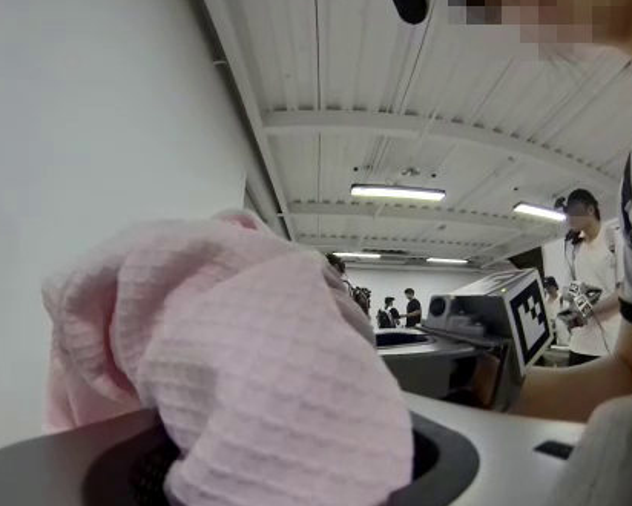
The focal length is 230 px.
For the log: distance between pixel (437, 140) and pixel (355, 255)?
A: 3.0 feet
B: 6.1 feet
B
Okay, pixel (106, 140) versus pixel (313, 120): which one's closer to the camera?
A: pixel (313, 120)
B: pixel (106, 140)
B
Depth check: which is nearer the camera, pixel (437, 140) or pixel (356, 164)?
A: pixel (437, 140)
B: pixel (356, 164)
A
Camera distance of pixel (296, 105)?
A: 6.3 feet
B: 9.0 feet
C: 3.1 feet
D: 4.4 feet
A
